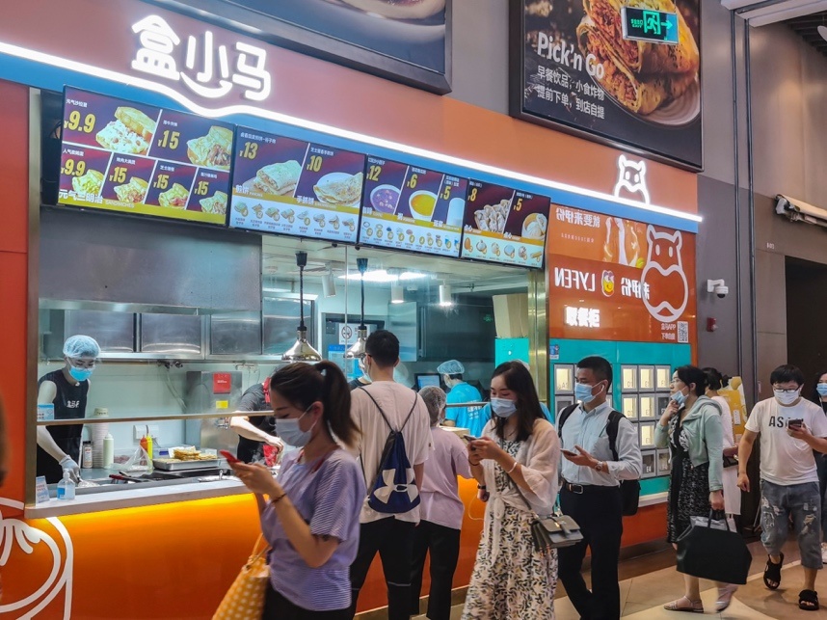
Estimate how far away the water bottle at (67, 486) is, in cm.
396.7
